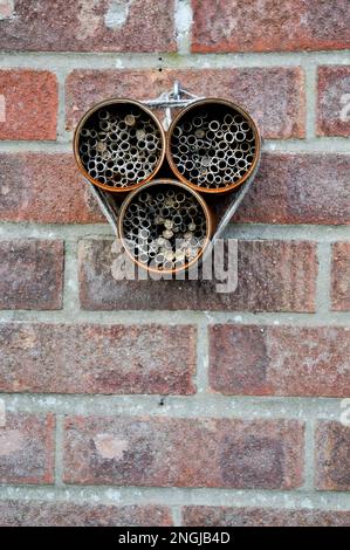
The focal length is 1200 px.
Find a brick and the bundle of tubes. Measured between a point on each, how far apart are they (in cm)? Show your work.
Brick: pixel (184, 452), depth ≈ 108.1 cm
Bundle of tubes: pixel (213, 146), depth ≈ 98.6 cm
Gap across the image ≈ 26.7 cm
Depth gap = 108.1 - 98.6 = 9.5 cm
Total distance = √(gap across the image² + depth gap²) = √(26.7² + 9.5²) = 28.3 cm
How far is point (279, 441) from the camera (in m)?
1.08
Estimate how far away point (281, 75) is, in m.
1.07
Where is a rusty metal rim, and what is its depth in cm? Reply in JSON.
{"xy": [77, 138], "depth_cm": 98.0}
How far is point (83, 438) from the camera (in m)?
1.09
